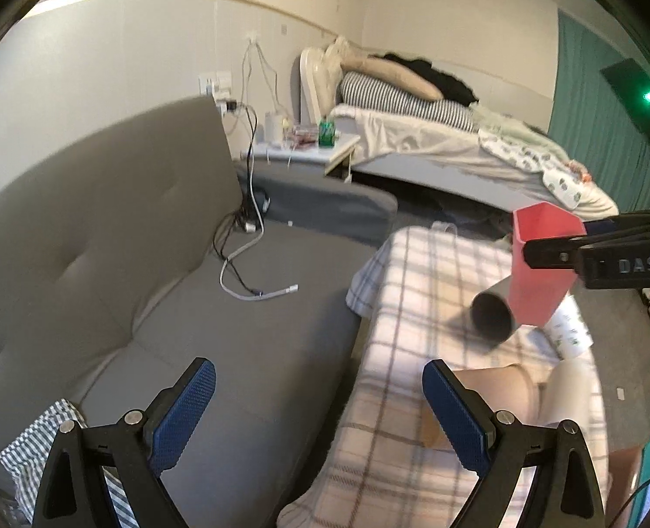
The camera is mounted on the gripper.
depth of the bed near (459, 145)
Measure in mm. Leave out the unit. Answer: 1199
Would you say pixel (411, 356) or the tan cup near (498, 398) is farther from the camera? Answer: pixel (411, 356)
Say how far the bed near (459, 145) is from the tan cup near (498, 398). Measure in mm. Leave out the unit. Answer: 1397
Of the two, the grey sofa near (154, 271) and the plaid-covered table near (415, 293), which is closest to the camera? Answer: plaid-covered table
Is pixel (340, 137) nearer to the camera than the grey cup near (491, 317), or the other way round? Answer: grey cup near (491, 317)
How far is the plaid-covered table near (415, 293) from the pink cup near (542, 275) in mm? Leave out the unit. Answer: 223
